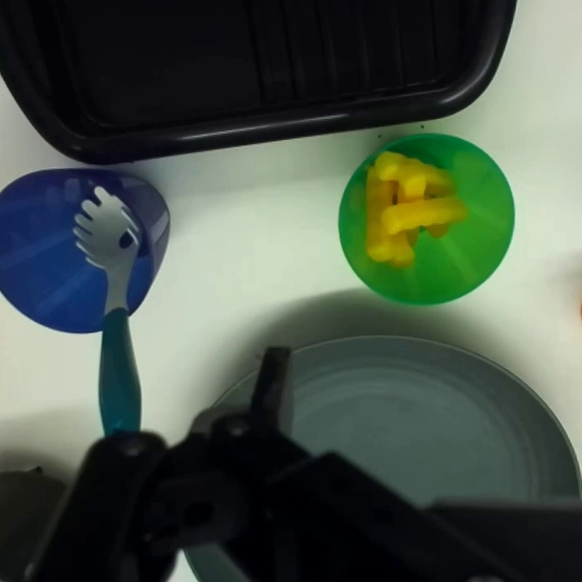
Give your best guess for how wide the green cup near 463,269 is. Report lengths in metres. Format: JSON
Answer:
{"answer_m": 0.083}
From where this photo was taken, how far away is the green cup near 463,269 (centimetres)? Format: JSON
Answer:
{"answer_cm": 29.0}
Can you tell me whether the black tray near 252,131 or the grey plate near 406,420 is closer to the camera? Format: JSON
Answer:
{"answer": "black tray"}
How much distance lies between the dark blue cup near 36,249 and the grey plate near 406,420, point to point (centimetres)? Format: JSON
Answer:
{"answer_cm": 23.9}
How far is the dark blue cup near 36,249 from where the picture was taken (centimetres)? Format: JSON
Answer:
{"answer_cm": 30.6}
